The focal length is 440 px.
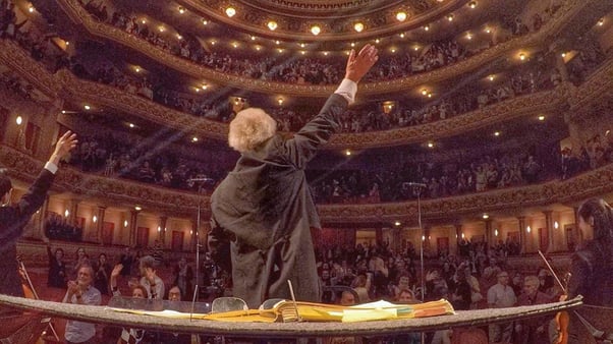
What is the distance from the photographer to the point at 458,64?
2366 centimetres

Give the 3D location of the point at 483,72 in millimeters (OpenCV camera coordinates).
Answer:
(9421, -5294, 23594)

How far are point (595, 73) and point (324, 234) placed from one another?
1588 cm

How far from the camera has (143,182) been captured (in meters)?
21.7

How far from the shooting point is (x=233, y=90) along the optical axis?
26.1m

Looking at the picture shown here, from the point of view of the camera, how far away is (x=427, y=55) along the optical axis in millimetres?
26453

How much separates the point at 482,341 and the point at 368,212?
54.5 ft

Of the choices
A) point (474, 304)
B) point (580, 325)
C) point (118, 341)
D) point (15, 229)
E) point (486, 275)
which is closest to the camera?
point (580, 325)

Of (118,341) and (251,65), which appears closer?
(118,341)

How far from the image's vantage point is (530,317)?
1167 millimetres

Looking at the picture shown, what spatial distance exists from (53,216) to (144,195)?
13.0 feet

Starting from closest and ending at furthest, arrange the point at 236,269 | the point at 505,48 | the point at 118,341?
the point at 236,269 < the point at 118,341 < the point at 505,48

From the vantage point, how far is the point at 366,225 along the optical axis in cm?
2533

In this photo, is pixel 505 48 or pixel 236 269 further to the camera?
pixel 505 48

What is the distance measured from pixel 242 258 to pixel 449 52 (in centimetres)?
2573

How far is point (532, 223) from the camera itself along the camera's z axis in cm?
2256

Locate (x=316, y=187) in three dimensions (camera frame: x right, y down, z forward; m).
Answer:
(0.57, 0.93, 26.16)

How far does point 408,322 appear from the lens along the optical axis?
117 centimetres

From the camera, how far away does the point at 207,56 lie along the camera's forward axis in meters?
26.0

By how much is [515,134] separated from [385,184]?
7337mm

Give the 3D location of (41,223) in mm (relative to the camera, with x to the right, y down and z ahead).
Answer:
(-10472, 2030, 17469)

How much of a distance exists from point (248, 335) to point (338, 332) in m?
0.21
